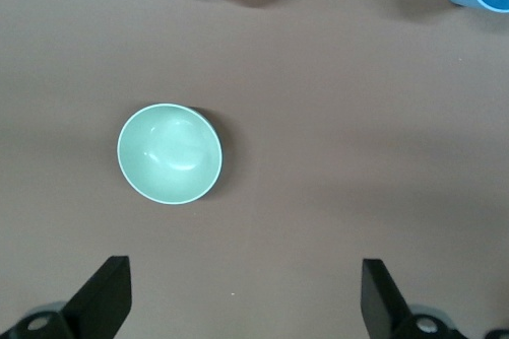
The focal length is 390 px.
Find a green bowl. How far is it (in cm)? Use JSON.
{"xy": [168, 145], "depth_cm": 55.2}
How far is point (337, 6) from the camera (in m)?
0.500
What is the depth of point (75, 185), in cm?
57.4
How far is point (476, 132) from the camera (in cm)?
53.1
